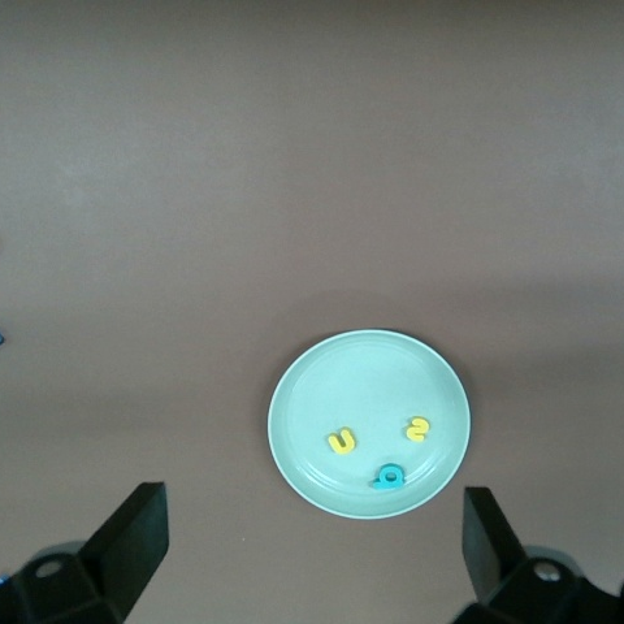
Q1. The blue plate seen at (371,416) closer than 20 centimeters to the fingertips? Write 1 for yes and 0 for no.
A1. 0

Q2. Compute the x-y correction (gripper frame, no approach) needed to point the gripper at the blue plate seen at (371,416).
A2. right 3.2 centimeters; down 8.4 centimeters

